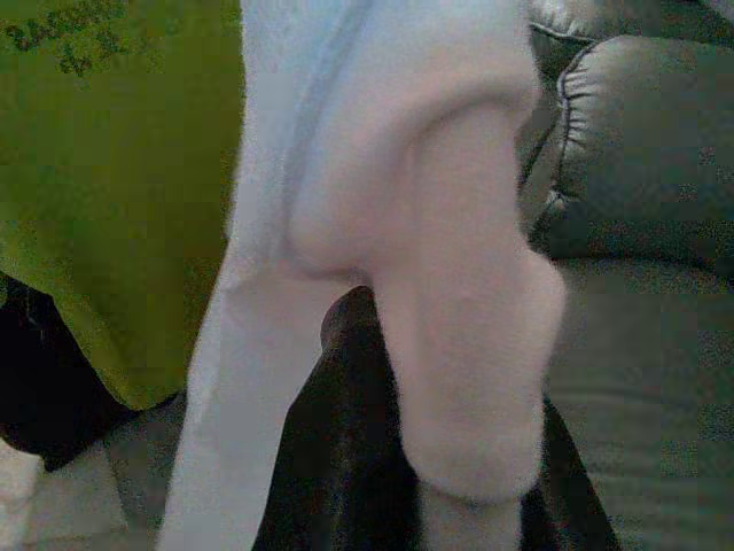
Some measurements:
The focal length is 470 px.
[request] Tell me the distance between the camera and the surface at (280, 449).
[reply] around 6.5 centimetres
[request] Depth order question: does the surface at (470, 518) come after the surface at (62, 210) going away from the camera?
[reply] nope
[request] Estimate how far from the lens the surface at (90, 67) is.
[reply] around 28.6 centimetres
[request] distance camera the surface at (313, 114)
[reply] around 6.0 centimetres
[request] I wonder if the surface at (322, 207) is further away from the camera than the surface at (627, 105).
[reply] nope
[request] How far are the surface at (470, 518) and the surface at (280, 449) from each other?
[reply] around 2.7 centimetres
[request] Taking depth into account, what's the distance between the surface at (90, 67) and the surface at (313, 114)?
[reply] around 30.0 centimetres
